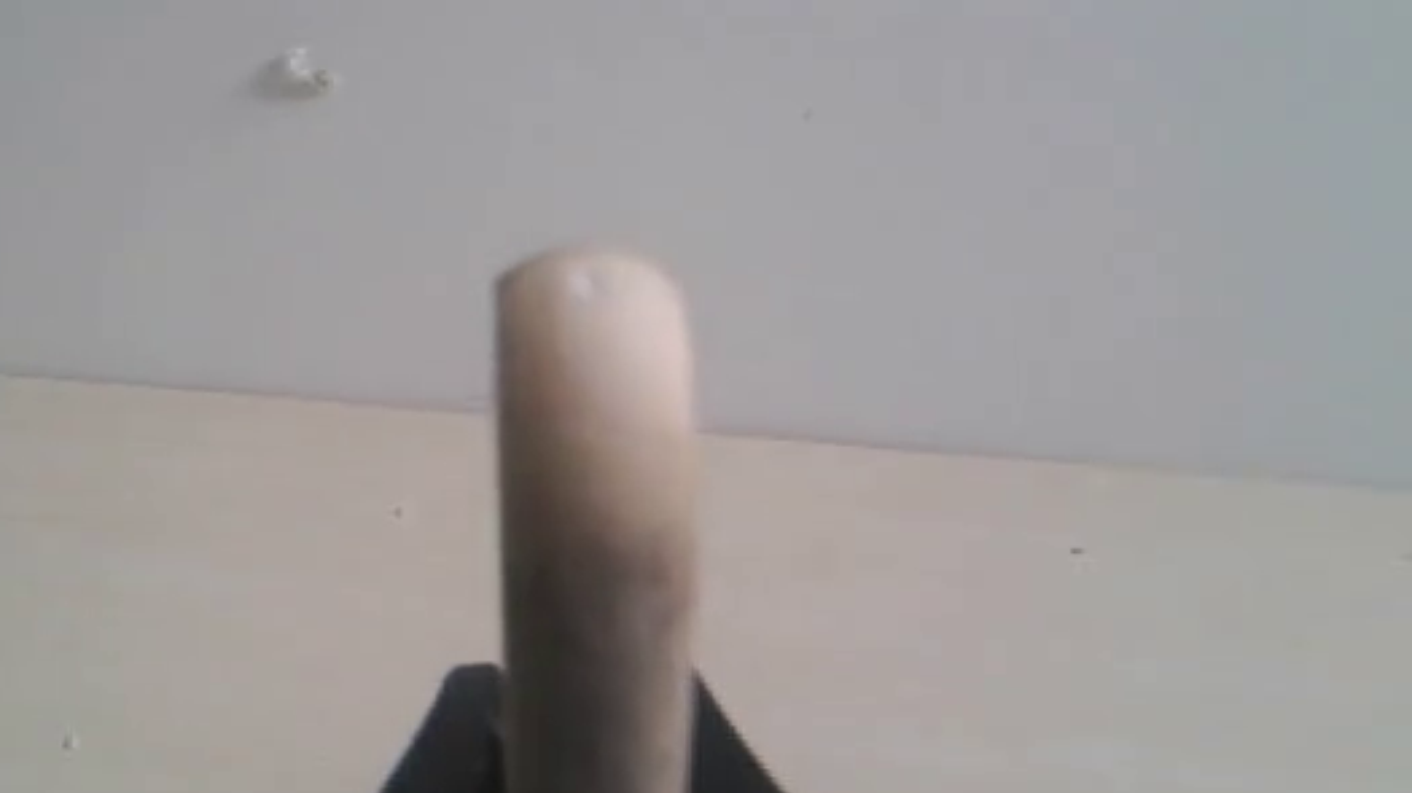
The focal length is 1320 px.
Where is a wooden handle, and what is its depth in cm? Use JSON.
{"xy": [593, 353], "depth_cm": 7.1}
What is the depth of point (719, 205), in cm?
46.4
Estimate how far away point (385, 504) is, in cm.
45.3
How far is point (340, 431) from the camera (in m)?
0.49
